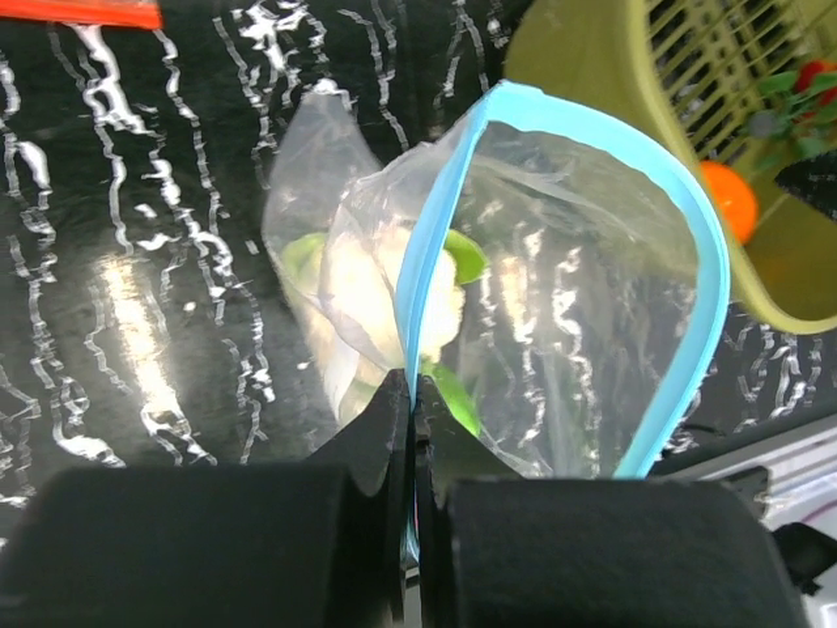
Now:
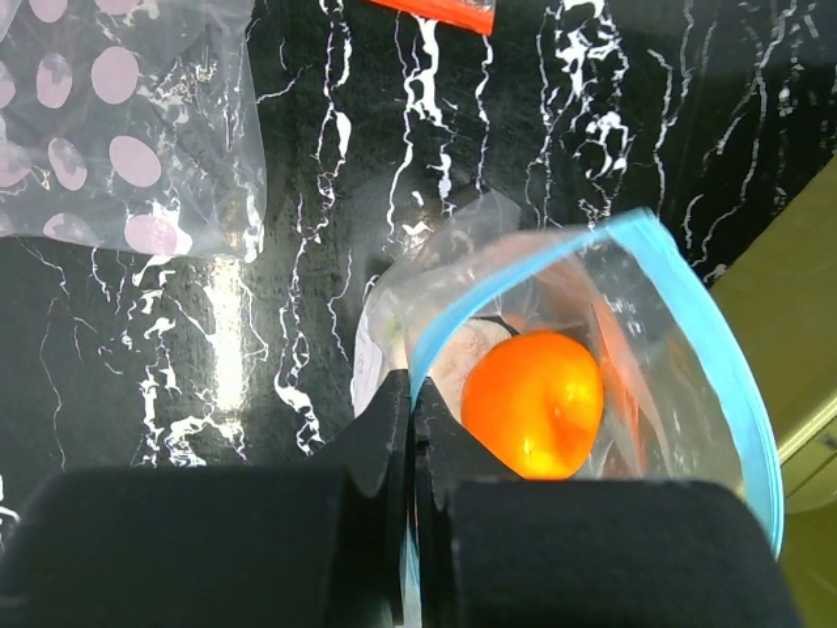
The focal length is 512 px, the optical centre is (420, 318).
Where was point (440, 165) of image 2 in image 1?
[156, 172]
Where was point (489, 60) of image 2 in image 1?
[173, 54]
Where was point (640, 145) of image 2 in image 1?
[365, 105]
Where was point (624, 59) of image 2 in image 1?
[317, 24]
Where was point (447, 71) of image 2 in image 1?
[131, 75]
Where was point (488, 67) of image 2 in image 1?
[175, 61]
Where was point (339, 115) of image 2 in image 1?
[25, 145]
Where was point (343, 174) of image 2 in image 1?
[54, 205]
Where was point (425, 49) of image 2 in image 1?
[95, 56]
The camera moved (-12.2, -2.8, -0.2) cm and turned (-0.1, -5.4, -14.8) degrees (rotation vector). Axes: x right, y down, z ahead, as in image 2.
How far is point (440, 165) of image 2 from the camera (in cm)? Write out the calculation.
Match in image 1: (156, 172)
Lens distortion: small
Without the rotation = (156, 172) rotated by (0.1, 5.4, 14.8) degrees = (257, 123)
Parallax in x = 257 − 440 = -183 px
Pixels from centre = 257 − 420 = -163 px
Depth = (focal length × move right − pixels from centre × move ahead) / parallax = (512 × (-12.2) − (-163) × (-0.2)) / (-183) = (-6246.4 − 32.6) / (-183) = -6279 / (-183) = 34.3 cm
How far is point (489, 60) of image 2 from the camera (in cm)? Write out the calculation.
Match in image 1: (173, 54)
Lens distortion: small
Without the rotation = (173, 54) rotated by (0.1, 5.4, 14.8) degrees = (301, 15)
Parallax in x = 301 − 489 = -188 px
Pixels from centre = 301 − 420 = -119 px
Depth = (focal length × move right − pixels from centre × move ahead) / parallax = (512 × (-12.2) − (-119) × (-0.2)) / (-188) = (-6246.4 − 23.8) / (-188) = -6270.2 / (-188) = 33.4 cm
